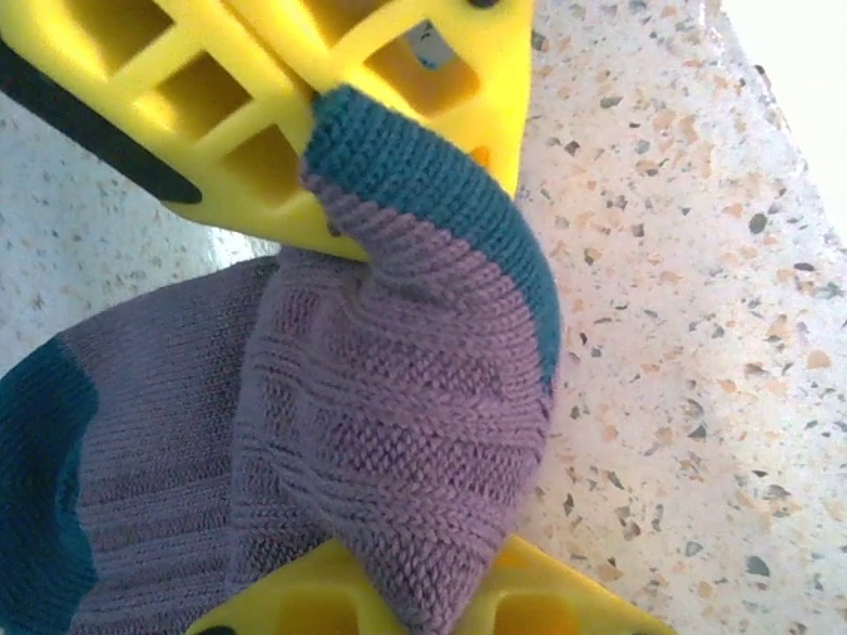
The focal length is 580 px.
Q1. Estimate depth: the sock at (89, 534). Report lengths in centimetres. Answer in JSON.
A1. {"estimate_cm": 12.7}

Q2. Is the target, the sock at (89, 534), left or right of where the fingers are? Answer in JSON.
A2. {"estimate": "left"}

